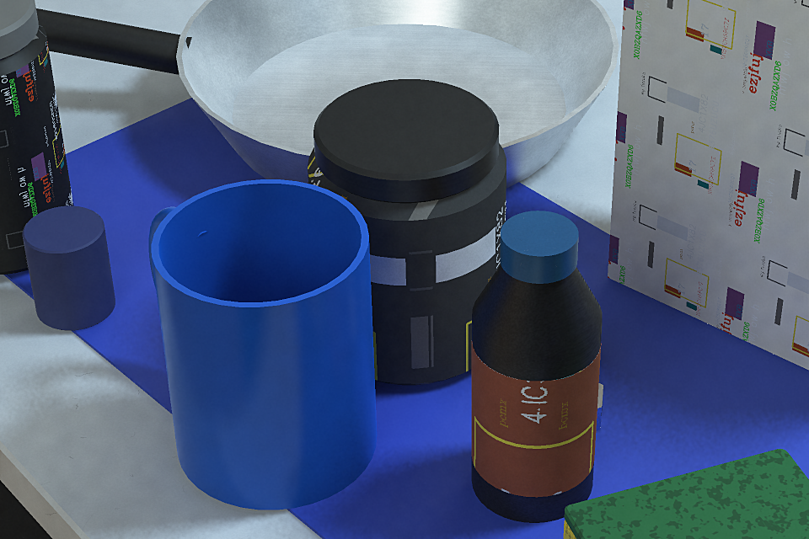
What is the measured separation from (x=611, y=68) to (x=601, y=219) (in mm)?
86

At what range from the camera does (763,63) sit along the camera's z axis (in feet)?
2.48

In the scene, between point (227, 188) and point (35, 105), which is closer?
point (227, 188)

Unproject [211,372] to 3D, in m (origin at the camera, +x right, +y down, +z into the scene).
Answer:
(-0.077, 0.041, 0.719)

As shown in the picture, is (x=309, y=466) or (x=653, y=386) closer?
(x=309, y=466)

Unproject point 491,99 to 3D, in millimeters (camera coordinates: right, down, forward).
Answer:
(49, -95, 1010)

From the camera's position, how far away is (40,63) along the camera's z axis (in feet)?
2.77

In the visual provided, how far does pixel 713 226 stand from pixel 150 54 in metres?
0.34

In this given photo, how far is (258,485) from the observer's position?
0.75m

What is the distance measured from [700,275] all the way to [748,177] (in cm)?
6.6

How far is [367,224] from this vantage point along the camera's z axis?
2.508 feet

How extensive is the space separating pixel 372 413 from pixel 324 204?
3.66 inches

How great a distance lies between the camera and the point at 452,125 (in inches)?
30.72

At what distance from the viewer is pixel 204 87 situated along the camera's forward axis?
982 mm

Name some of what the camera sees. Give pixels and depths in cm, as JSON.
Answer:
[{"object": "cylinder", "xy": [69, 268], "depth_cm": 83.6}, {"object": "jar", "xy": [418, 214], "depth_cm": 76.0}]

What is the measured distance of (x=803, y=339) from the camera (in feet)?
2.68

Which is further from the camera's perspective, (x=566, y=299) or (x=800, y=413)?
(x=800, y=413)

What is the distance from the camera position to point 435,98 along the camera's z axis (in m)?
0.80
